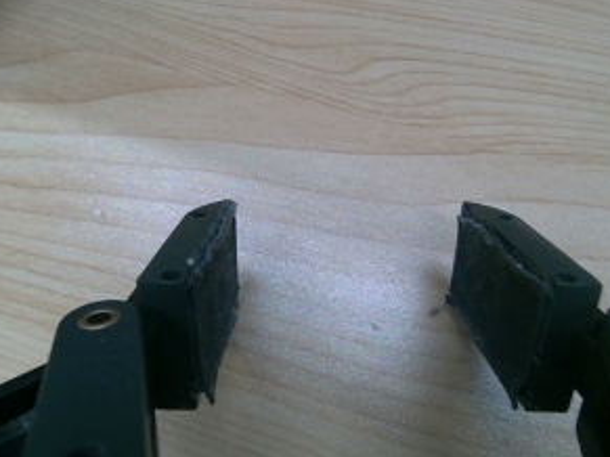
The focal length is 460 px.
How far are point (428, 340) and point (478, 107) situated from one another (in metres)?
0.07

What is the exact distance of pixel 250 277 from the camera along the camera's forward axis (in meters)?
0.11

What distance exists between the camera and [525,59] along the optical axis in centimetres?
14.7

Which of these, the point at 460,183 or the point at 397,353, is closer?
the point at 397,353

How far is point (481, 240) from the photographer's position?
0.278 ft

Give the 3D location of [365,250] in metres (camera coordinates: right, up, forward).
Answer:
(0.015, -0.005, 0.114)

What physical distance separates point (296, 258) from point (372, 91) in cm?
6.1

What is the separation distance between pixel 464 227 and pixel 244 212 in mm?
56

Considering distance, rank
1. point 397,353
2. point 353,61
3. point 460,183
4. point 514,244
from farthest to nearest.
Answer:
point 353,61 → point 460,183 → point 397,353 → point 514,244

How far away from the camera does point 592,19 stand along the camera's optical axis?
0.513 feet

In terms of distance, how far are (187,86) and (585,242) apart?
12.1cm

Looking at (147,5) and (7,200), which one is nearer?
(7,200)

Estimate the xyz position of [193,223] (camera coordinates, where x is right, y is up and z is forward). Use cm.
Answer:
(-2.0, 0.1, 8.1)

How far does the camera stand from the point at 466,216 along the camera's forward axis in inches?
3.61

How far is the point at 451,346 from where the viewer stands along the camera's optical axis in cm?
10.2

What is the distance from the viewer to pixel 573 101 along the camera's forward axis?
5.43 inches

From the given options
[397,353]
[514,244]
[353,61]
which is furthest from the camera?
[353,61]

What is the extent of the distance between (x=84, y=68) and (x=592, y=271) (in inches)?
6.20

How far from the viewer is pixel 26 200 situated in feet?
0.40

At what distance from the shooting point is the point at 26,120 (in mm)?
134

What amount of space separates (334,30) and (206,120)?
56mm

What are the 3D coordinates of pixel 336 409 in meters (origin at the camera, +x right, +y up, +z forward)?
(0.007, -0.038, 0.096)

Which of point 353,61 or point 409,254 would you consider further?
point 353,61
